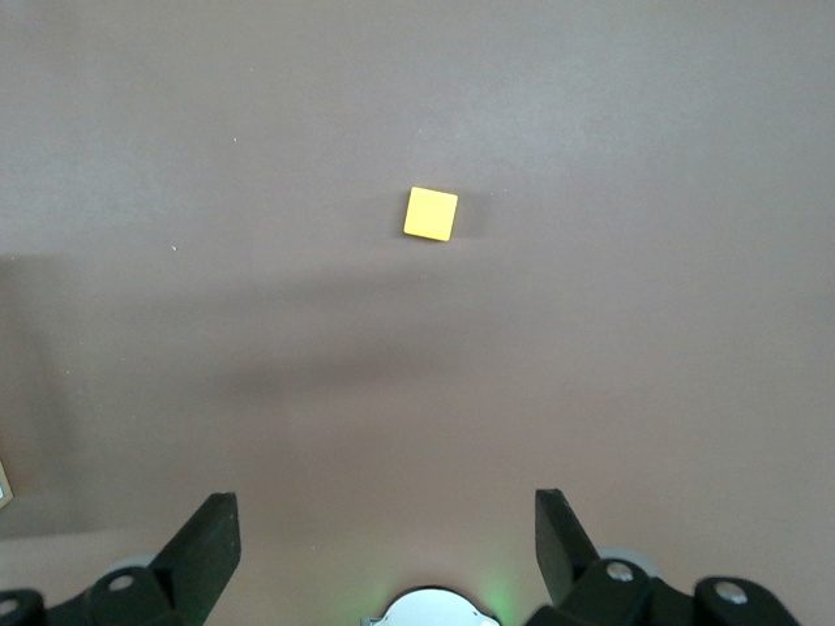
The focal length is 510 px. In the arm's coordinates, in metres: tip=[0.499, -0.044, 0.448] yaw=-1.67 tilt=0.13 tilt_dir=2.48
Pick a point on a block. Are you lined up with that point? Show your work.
Block: at (431, 214)
Where the gripper would land: (434, 279)
Error right in the picture ≈ -0.002 m
Error up in the picture ≈ 0.078 m
Picture right, in the arm's axes = (cos(yaw), sin(yaw)) = (cos(-1.67), sin(-1.67)) = (-0.099, -0.995)
Picture up, in the arm's axes = (-sin(yaw), cos(yaw)) = (0.995, -0.099)
Move = error right × picture right + error up × picture up = -0.002 × (-0.099, -0.995) + 0.078 × (0.995, -0.099) = (0.078, -0.006) m
New position = tip + move = (0.499, -0.044) + (0.078, -0.006) = (0.577, -0.050) m
Distance to move = √(0.078² + (-0.006)²) = 0.078 m
Lined up (within 0.02 m)? 0.078 ≥ 0.02, so no
